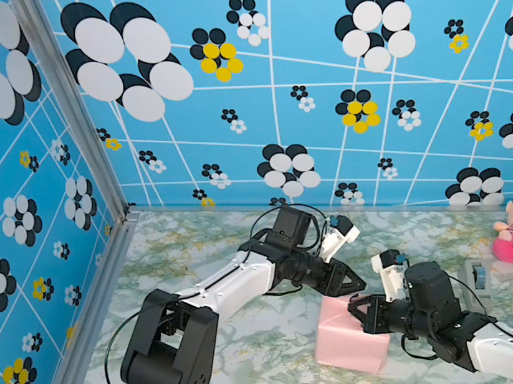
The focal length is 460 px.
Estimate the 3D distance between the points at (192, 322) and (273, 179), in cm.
72.3
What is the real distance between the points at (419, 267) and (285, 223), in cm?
23.4
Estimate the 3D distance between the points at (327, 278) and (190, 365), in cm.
35.3
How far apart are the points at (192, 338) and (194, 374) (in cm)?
4.3
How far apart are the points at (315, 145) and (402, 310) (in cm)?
52.7
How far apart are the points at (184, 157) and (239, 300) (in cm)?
63.8
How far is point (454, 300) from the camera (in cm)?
70.7
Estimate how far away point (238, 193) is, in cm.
124.0
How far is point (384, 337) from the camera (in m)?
0.84
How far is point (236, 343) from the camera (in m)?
0.98
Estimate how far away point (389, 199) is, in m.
1.25
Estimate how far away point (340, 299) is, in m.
0.86
